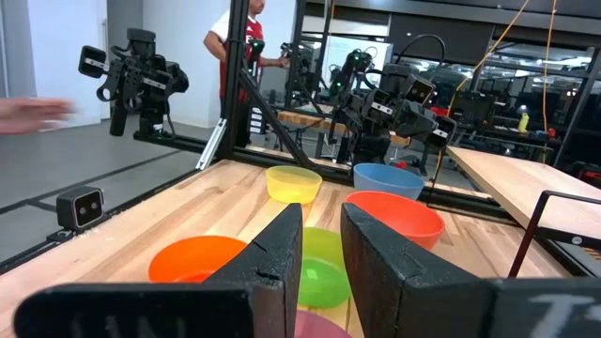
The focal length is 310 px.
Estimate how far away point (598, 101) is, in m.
3.052
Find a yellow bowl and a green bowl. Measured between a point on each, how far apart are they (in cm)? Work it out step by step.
Yellow bowl: at (286, 189), depth: about 60.3 cm
Green bowl: at (324, 291), depth: about 37.1 cm
Difference across the image: about 12.1 cm
Depth difference = 60.3 - 37.1 = 23.2 cm
Straight-line distance = sqrt(difference across the image^2 + depth difference^2) = sqrt(12.1^2 + 23.2^2) = 26.2 cm
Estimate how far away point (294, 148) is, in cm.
77.2
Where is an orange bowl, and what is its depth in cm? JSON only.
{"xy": [186, 262], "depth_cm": 35.4}
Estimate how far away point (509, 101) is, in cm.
339.1
